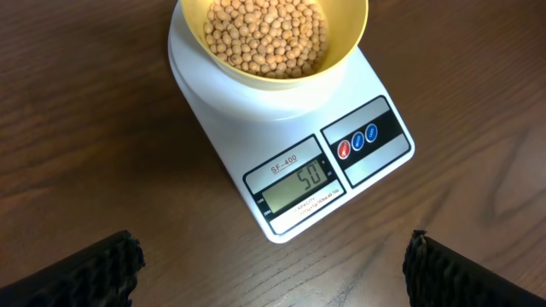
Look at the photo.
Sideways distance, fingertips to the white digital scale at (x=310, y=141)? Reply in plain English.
For the white digital scale: 2.8 centimeters right.

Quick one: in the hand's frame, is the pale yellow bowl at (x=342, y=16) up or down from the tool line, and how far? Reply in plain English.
You need 7.4 centimeters up.

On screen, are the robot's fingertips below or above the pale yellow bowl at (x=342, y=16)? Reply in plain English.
The robot's fingertips appear below the pale yellow bowl at (x=342, y=16) in the frame.

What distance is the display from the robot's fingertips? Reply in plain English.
I'd put it at 12.8 centimeters.

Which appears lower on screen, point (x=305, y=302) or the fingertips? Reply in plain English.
Point (x=305, y=302) is lower in the picture.

